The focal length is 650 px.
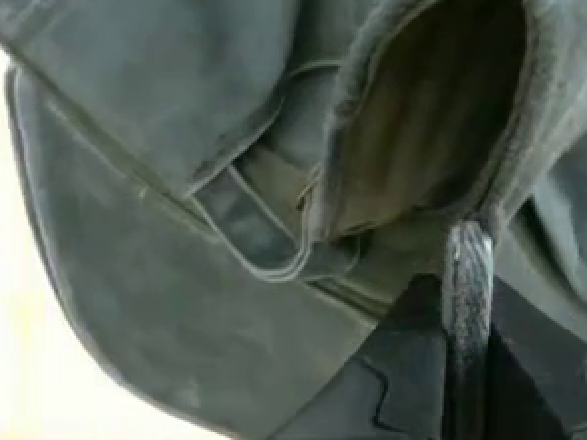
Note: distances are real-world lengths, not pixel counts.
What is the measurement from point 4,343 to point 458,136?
263 millimetres

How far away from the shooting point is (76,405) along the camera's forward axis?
0.300 metres

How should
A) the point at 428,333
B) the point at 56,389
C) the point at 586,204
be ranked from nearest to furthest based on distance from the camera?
the point at 428,333
the point at 586,204
the point at 56,389

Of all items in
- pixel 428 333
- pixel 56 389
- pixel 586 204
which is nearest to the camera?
pixel 428 333

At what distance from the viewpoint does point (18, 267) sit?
13.03 inches

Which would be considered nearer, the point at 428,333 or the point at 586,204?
the point at 428,333

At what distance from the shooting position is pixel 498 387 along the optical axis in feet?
0.264

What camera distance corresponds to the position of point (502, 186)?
0.305ft

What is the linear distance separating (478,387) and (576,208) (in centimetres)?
20.2

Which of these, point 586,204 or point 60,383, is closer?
point 586,204

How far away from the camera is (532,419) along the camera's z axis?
0.222ft

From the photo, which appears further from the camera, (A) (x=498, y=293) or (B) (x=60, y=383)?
(B) (x=60, y=383)

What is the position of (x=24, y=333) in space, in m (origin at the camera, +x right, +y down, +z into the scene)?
(-0.119, 0.051, 0.318)

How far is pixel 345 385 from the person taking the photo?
6.8 cm

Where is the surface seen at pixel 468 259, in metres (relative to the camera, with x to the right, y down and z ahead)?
(0.024, 0.006, 0.088)

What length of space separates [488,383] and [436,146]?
0.052m

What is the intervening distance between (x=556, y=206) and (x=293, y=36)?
0.139 meters

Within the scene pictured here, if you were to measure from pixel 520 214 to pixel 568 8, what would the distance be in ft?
0.601

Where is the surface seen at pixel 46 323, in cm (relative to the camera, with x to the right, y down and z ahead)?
(-10.9, 4.7, 31.7)

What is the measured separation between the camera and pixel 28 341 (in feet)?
1.037

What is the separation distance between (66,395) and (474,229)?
0.842ft

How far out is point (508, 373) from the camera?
0.247 feet

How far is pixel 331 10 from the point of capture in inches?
7.29
